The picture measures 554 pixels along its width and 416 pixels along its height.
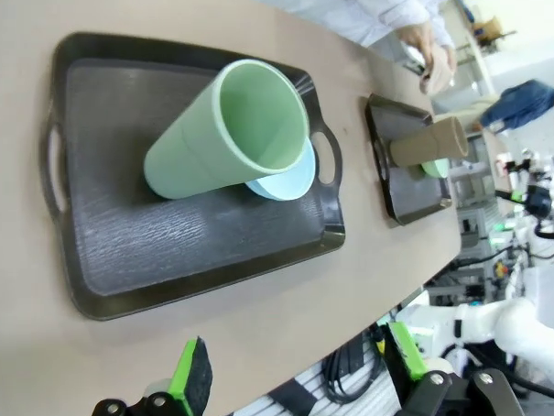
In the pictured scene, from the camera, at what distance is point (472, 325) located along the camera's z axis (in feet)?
2.554

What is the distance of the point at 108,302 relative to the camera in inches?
10.73

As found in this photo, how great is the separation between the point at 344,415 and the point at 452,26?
14.174 feet

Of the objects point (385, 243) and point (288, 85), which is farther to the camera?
point (385, 243)

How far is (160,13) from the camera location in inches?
14.23

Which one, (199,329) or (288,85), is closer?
(288,85)

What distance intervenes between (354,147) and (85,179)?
1.532ft

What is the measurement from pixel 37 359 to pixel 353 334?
46.3 centimetres

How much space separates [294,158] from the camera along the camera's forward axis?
0.248 metres

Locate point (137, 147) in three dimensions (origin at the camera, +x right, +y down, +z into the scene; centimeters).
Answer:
(-14.5, -6.3, 32.5)

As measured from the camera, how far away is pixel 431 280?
236.4 cm

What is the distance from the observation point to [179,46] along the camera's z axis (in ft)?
1.150

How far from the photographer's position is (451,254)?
0.899 metres

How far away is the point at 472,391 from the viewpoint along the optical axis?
0.260ft

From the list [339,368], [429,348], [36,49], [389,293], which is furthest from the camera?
[429,348]

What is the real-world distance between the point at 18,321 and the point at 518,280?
270.1cm

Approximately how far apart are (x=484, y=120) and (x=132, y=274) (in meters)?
2.670

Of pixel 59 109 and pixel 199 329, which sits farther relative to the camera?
pixel 199 329

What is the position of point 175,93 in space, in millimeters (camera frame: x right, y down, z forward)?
(-119, -133, 363)

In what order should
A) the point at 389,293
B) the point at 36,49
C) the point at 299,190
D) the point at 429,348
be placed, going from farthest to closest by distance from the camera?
1. the point at 429,348
2. the point at 389,293
3. the point at 299,190
4. the point at 36,49

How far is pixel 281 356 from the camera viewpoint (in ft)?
1.363

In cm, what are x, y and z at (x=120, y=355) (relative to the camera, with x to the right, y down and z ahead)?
(-15.4, 14.3, 28.1)

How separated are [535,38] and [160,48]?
14.964ft
